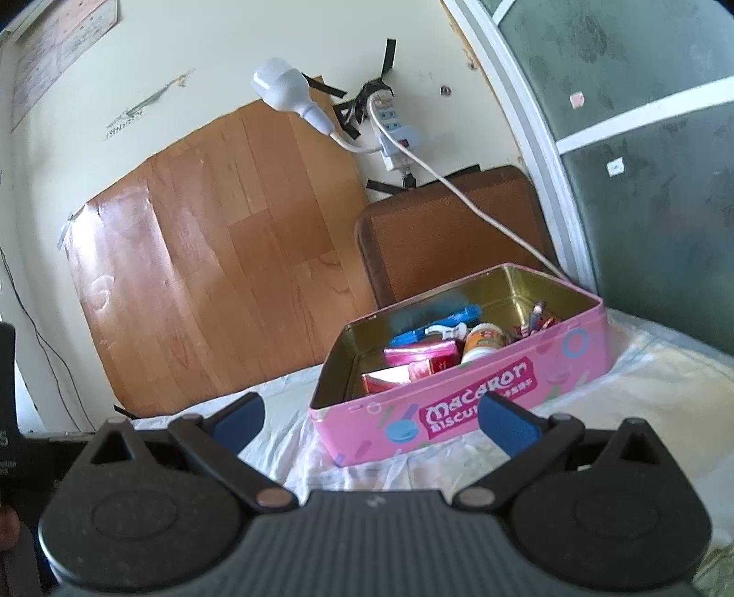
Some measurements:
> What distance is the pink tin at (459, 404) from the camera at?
28.6 centimeters.
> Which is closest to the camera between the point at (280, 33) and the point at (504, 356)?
The point at (504, 356).
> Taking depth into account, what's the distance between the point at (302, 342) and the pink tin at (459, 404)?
43.8 centimeters.
